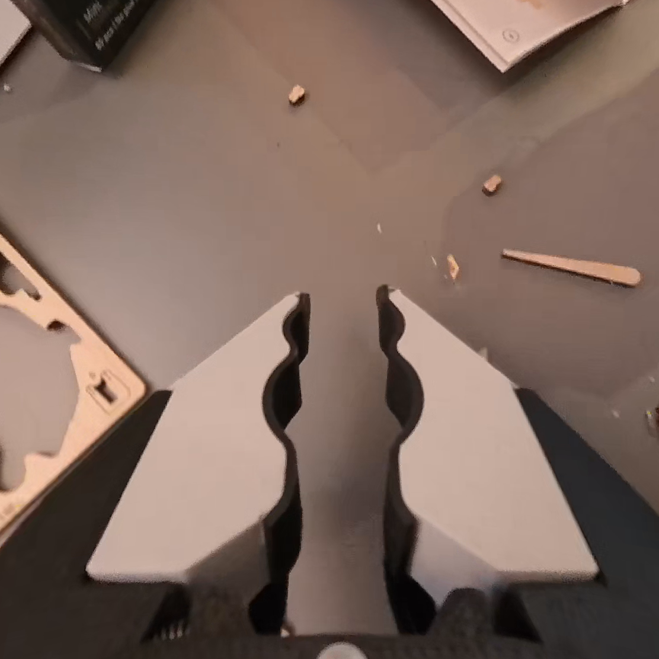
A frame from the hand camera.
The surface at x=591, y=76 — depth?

8.0 inches

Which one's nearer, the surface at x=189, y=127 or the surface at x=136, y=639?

the surface at x=136, y=639

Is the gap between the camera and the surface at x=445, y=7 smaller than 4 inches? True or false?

false

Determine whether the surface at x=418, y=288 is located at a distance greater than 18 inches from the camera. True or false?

false

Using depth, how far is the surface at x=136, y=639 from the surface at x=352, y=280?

5.8 inches

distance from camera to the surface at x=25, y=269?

7.3 inches

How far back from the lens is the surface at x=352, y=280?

7.4 inches

